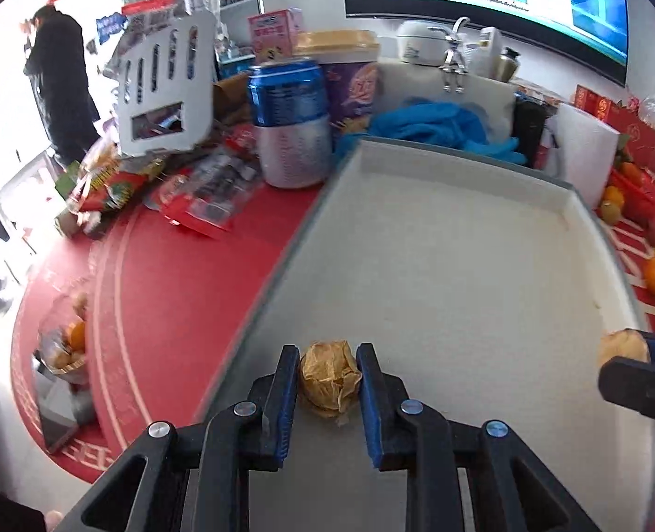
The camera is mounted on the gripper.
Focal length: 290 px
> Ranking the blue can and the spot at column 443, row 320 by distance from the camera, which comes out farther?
blue can
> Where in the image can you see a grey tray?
column 426, row 253
